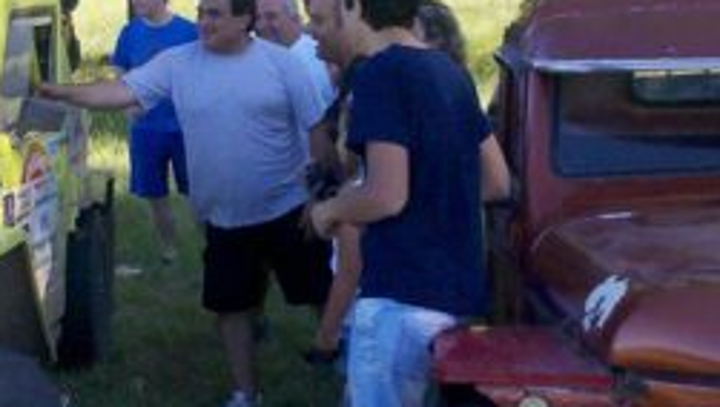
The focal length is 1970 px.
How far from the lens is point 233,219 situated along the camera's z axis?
702 centimetres

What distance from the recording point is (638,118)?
5744mm

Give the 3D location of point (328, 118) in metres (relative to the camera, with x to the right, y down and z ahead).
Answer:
(-0.11, -0.29, 6.81)

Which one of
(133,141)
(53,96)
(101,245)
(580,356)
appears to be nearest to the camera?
(580,356)

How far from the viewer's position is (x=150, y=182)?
988cm

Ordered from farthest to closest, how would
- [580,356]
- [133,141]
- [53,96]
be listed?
1. [133,141]
2. [53,96]
3. [580,356]

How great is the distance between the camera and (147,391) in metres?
7.61

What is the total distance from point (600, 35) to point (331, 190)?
3.51ft

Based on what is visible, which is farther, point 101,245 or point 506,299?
point 101,245

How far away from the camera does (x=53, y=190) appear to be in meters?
6.68

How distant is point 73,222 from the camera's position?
7.35m

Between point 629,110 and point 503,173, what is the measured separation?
750mm

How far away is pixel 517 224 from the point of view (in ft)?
18.6

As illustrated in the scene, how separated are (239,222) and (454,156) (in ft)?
7.59

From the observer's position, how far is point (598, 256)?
5.04 meters

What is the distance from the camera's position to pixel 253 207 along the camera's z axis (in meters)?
7.00

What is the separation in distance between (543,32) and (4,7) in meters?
1.65

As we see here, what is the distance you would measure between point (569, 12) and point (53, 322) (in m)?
2.09

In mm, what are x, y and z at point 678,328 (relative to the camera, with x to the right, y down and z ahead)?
(674, 267, 4269)

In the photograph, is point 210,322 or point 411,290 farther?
point 210,322

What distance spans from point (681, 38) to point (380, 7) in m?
1.22

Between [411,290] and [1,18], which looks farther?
[1,18]

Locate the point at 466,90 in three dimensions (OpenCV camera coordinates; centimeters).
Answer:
(26, -28, 489)
